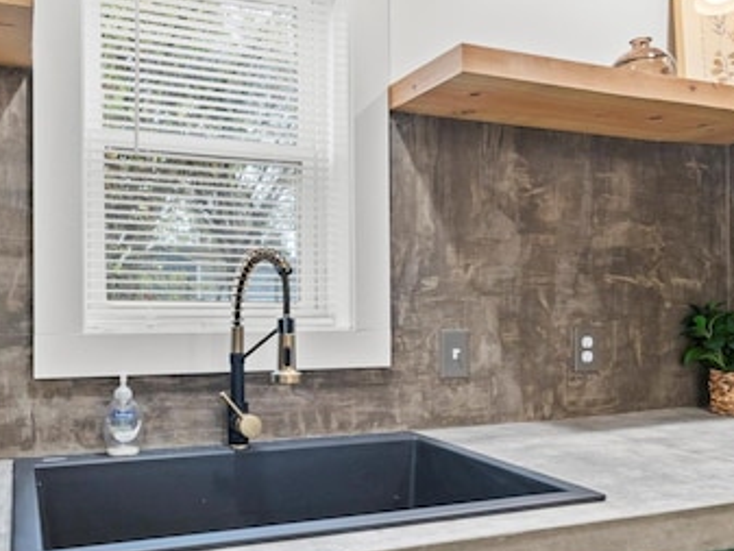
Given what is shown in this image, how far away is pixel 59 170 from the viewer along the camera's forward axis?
4.86ft

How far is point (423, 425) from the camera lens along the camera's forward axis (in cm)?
189

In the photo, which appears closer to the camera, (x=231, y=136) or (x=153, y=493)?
(x=153, y=493)

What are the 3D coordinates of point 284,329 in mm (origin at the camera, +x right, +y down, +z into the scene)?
(-179, 115, 1500)

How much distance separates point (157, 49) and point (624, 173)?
1408mm

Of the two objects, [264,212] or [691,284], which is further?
[691,284]

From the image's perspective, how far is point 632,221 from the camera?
2.27 meters

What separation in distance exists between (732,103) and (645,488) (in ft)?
3.59

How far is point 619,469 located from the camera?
1524 millimetres

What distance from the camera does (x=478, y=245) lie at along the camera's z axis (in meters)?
1.99

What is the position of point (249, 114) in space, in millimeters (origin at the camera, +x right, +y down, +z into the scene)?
(-299, -405, 1771)

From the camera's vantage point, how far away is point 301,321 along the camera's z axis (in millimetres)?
1818

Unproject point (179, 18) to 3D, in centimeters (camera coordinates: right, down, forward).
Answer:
(-46, -62, 169)

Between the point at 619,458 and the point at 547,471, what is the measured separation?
0.23 meters

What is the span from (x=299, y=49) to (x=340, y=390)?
0.88 meters

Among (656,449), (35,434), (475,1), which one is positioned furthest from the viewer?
(475,1)

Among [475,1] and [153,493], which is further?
[475,1]

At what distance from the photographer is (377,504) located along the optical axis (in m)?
1.71

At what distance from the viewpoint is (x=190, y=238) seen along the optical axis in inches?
66.5

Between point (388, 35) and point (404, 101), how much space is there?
0.68 ft

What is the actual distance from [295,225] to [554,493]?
893mm

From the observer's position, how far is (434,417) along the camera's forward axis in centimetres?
191

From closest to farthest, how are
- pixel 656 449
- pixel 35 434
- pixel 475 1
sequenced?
1. pixel 35 434
2. pixel 656 449
3. pixel 475 1
